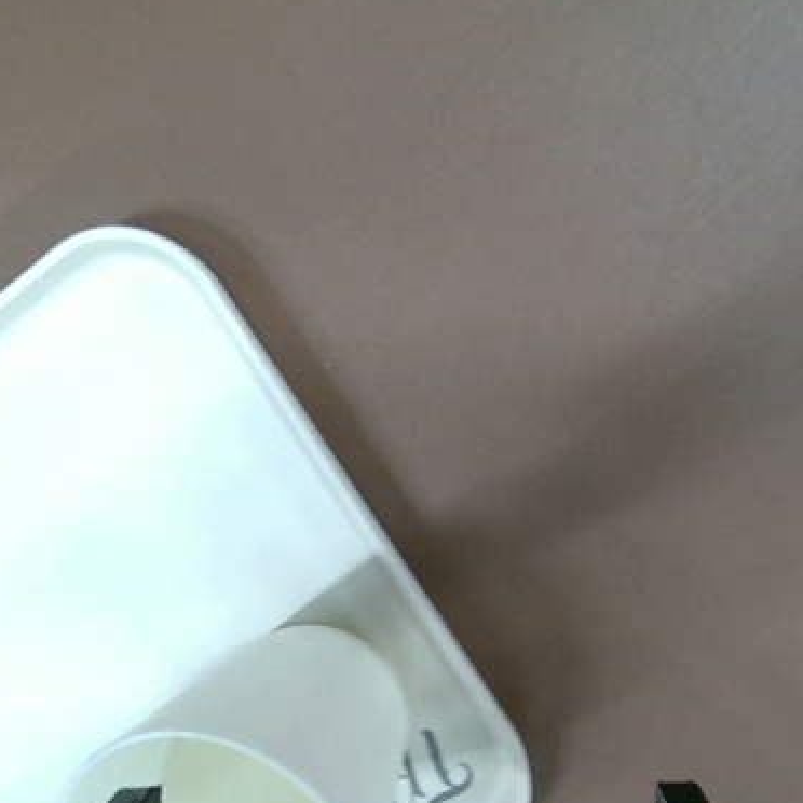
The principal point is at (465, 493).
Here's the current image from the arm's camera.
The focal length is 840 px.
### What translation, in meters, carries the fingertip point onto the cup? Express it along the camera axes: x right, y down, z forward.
(-0.030, -0.004, 0.014)

